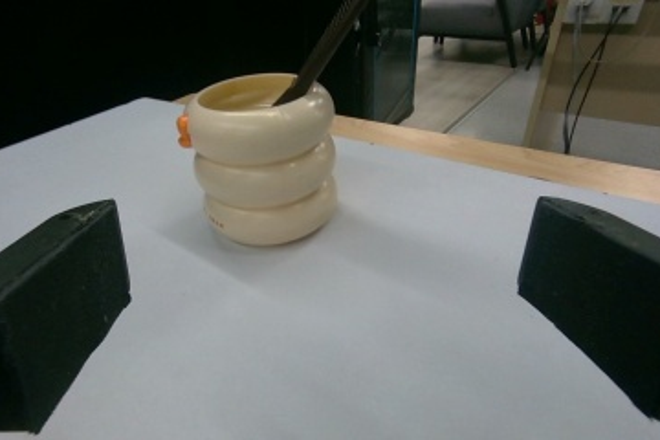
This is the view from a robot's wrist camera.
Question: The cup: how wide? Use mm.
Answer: 95 millimetres

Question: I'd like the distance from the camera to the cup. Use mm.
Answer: 240 millimetres

